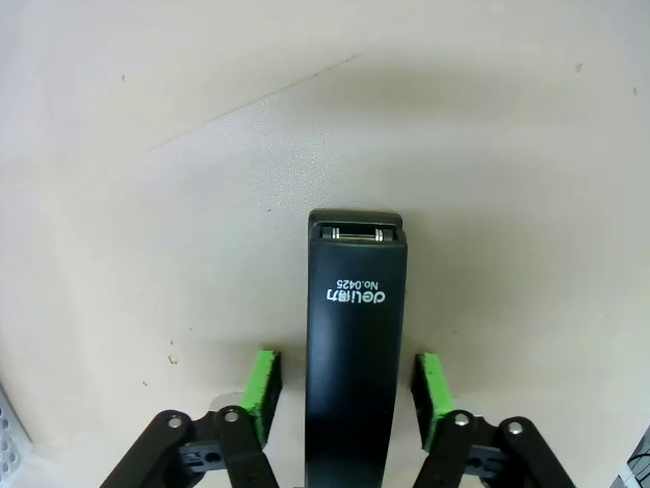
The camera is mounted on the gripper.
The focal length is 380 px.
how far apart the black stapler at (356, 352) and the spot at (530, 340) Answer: It's about 96 mm.
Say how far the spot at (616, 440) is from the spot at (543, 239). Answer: I get 172 mm.
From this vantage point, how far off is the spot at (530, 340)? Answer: I'd say 148 mm.
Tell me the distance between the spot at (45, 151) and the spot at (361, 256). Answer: Approximately 145 mm.
